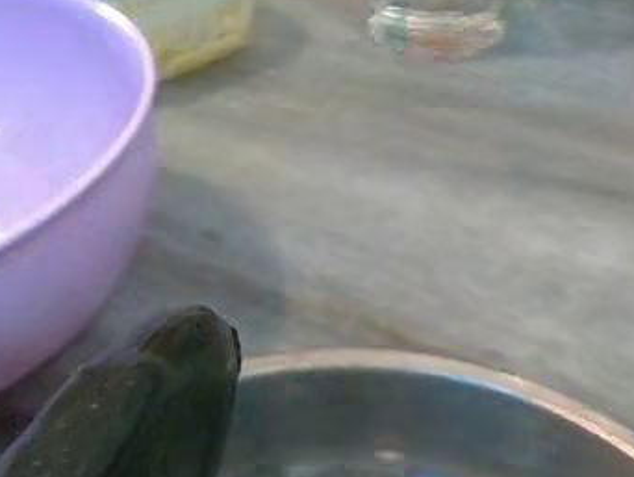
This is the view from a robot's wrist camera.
**Question:** Check if the surface at (479, 461) is closer to camera than the surface at (73, 67). Yes or no?
**Answer:** Yes.

**Question:** Check if the surface at (227, 290) is closer to camera than the surface at (607, 84). Yes or no?
**Answer:** Yes.

**Question:** Check if the surface at (93, 342) is closer to camera than the surface at (573, 47). Yes or no?
**Answer:** Yes.

**Question:** How far would I have to move to get from the surface at (73, 67) to the surface at (93, 342) in a straight line, in cm? Number only.
**Answer:** 7.2

**Question:** Depth of the surface at (260, 160) from the viewer, in cm? Number only.
**Answer:** 26.1

